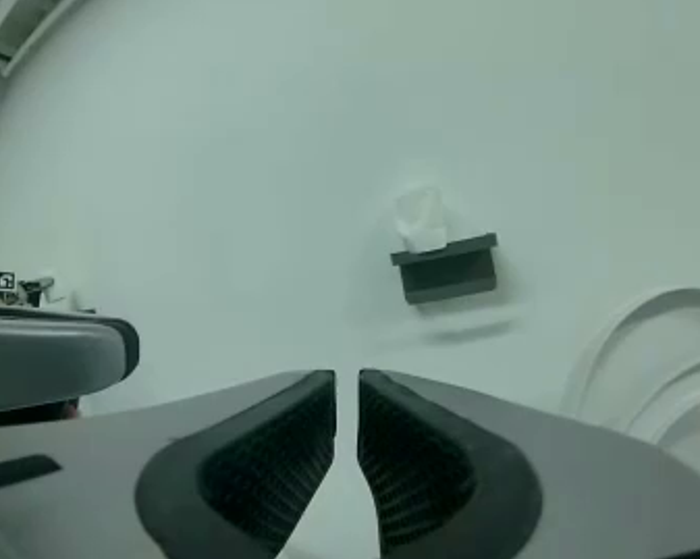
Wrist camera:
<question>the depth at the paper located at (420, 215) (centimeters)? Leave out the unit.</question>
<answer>49.0</answer>
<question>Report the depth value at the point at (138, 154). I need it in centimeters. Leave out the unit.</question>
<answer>77.7</answer>
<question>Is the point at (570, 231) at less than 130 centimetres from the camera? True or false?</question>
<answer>true</answer>
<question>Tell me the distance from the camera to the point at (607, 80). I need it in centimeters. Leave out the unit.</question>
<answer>44.3</answer>
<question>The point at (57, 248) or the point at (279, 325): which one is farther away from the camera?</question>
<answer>point at (57, 248)</answer>
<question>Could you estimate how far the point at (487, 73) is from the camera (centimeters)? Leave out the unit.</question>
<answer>50.9</answer>
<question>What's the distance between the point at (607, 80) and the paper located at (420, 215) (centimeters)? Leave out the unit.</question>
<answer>49.6</answer>
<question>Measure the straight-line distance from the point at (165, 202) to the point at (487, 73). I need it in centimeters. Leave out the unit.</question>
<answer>84.2</answer>
